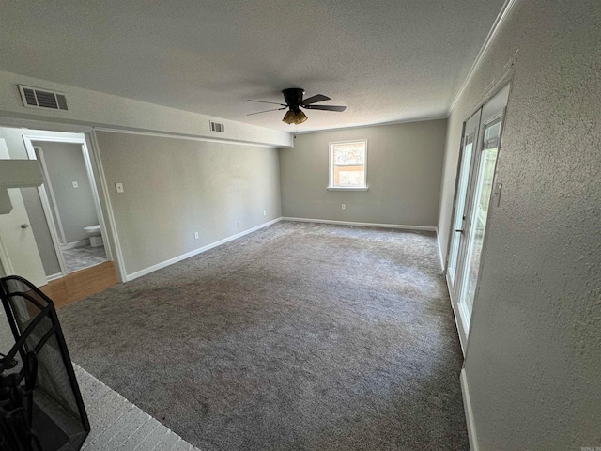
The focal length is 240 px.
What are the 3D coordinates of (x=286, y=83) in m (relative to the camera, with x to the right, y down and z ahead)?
(-0.14, -1.51, 2.53)

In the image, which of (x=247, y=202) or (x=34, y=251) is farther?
(x=247, y=202)

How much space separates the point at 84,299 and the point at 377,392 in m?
3.40

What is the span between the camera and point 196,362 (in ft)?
6.19

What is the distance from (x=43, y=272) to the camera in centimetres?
326

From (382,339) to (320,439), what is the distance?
0.98 meters

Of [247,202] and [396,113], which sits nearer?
[396,113]

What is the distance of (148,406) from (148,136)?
3.38 meters

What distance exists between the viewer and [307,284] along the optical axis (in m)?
3.09

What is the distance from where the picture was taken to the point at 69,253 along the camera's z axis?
460cm

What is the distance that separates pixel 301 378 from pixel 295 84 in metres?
2.76

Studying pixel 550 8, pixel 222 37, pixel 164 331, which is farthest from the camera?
pixel 164 331

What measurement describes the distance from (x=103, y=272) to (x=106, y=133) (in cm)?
210

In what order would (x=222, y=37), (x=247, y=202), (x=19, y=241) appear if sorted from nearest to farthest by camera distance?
(x=222, y=37), (x=19, y=241), (x=247, y=202)

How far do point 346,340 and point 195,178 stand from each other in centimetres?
364

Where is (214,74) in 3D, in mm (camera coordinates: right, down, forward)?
(-806, -1414, 2240)

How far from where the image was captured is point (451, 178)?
3.42 meters

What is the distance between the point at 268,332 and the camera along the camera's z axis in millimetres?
2217

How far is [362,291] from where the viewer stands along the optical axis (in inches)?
113

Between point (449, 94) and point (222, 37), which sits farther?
point (449, 94)

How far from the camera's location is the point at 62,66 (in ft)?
6.41

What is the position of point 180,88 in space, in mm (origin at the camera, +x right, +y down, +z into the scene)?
(-1303, -1487, 2600)

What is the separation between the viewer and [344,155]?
5.84 metres
